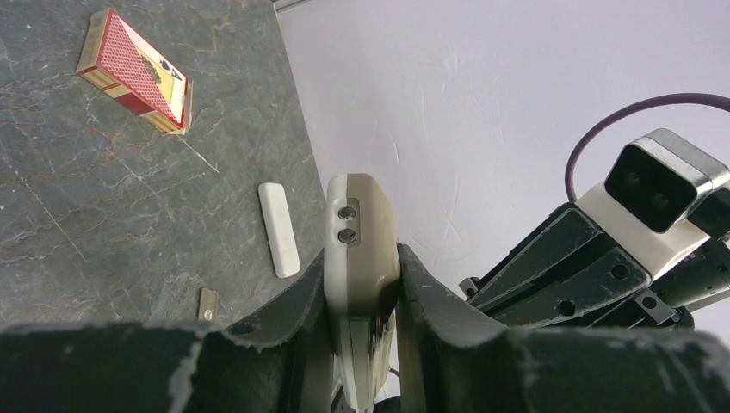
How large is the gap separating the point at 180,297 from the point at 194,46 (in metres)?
0.302

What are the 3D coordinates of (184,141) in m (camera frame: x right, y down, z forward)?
(-0.197, -0.070, 0.391)

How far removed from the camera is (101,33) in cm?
29.6

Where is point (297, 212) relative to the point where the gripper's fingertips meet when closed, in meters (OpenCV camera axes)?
(-0.122, -0.011, 0.477)

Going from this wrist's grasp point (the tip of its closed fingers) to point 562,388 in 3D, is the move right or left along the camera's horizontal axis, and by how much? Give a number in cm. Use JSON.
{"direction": "right", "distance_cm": 1.8}

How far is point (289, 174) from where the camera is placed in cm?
63.5

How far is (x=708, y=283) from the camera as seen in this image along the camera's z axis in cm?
23.3

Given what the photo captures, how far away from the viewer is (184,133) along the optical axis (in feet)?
1.292

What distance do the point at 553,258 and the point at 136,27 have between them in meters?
0.418

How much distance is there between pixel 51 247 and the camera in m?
0.241

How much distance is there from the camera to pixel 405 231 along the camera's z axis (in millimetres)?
798

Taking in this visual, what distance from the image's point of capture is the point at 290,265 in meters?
0.526

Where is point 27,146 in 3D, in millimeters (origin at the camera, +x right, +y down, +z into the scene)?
(-225, -40, 242)

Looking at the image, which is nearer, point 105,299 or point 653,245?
point 653,245

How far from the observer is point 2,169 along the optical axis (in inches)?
8.87

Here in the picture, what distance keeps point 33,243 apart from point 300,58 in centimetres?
65.5

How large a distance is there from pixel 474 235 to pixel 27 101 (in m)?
0.701

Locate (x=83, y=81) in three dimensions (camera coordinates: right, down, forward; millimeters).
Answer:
(-227, -100, 290)

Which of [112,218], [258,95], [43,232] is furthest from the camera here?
[258,95]

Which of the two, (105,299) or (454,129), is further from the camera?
(454,129)

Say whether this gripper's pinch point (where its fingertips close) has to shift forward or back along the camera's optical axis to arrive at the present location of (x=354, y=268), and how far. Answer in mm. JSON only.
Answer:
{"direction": "back", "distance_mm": 50}

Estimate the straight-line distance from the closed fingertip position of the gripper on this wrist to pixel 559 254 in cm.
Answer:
11.9

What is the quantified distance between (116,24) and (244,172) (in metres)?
0.219

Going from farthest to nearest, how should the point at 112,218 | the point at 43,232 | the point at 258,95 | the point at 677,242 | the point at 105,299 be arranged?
the point at 258,95 > the point at 112,218 > the point at 105,299 > the point at 43,232 > the point at 677,242

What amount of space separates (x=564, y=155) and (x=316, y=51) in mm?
545

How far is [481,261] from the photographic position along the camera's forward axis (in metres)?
0.776
